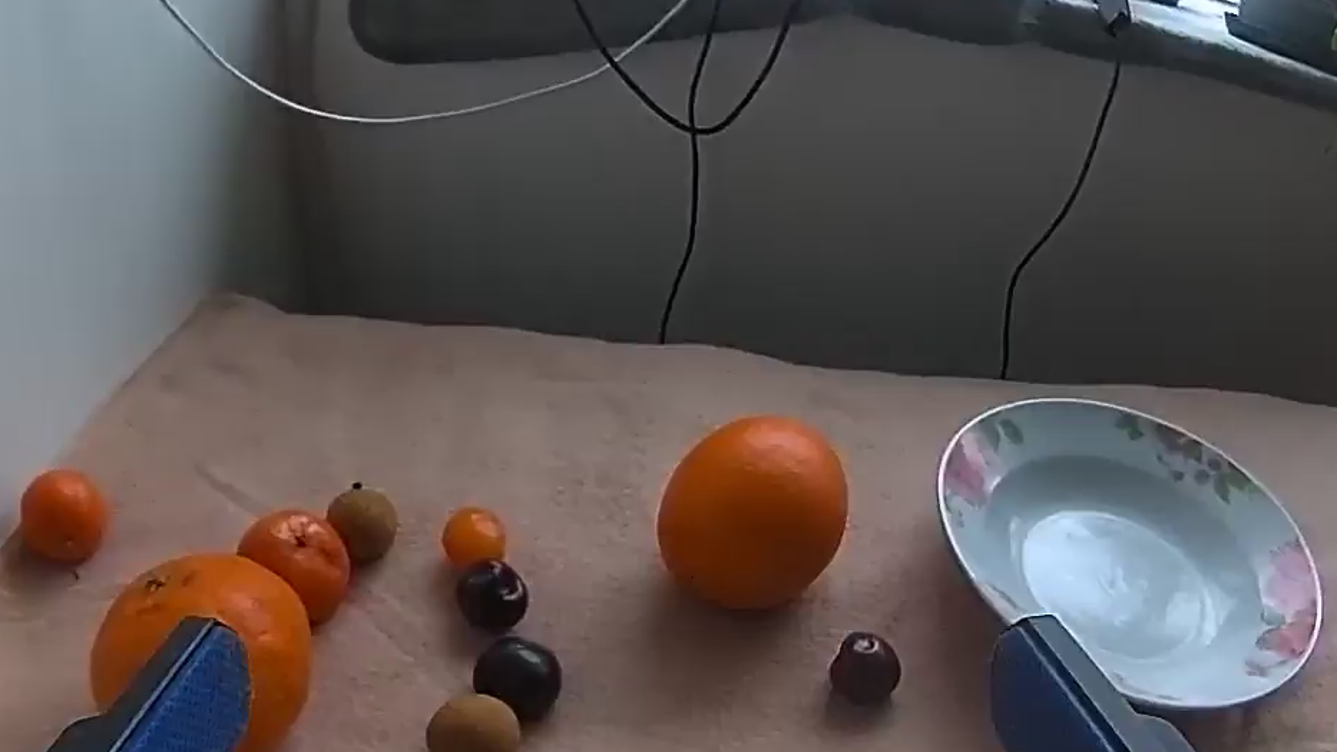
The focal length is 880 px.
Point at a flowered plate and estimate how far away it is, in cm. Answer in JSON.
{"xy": [1086, 512], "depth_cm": 35.0}
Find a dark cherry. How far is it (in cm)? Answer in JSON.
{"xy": [490, 595], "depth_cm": 29.1}
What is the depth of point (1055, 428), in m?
0.37
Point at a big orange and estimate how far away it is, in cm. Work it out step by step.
Pixel: (753, 504)
Edges: (753, 417), (753, 609)
Size in pixels = 609 - 417 = 192 px
True size: about 6.6 cm
Distance = focal length * true size / size in pixels = 880 * 6.6 / 192 = 30.2 cm
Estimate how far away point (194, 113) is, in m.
0.43
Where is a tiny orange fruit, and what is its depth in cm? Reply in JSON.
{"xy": [60, 512], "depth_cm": 29.1}
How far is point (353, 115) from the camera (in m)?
0.55
